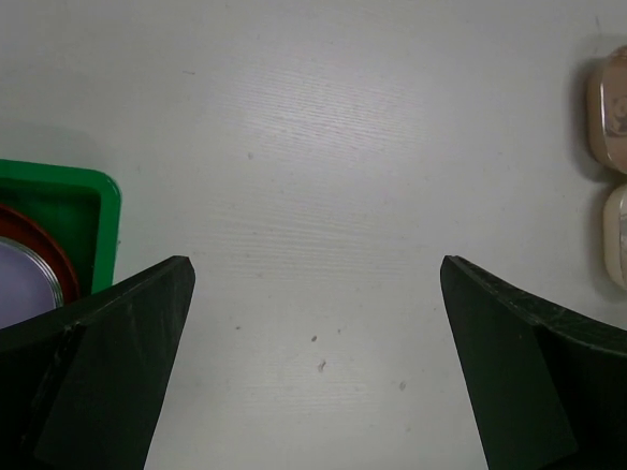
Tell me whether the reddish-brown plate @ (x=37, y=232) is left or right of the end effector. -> left
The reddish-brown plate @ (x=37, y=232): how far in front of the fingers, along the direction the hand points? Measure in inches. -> 3.7
